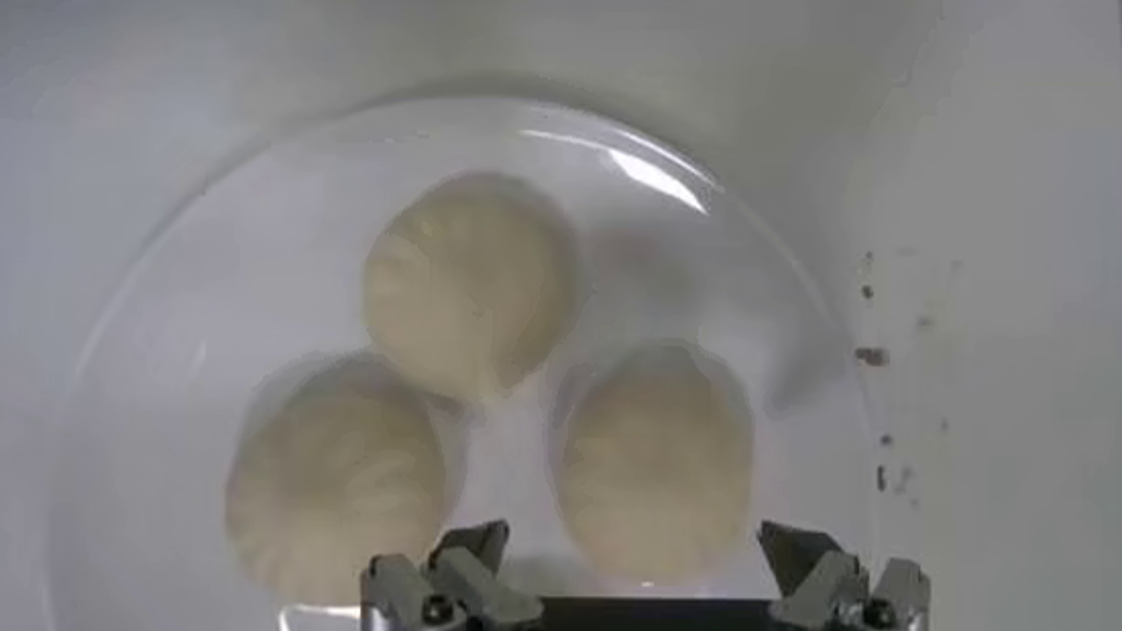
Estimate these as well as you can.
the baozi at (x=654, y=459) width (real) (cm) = 8
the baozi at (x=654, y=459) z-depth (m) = 0.26
